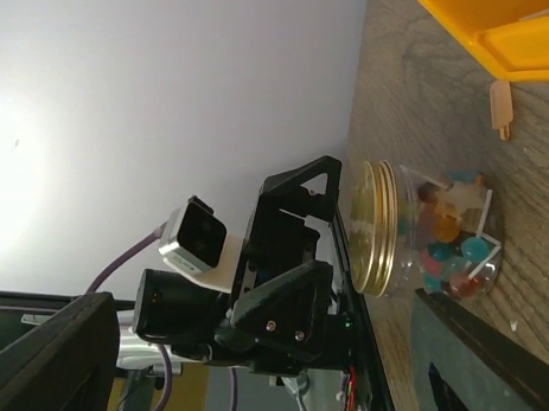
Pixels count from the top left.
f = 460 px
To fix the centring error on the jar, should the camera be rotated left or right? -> Right.
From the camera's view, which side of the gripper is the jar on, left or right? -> Right.
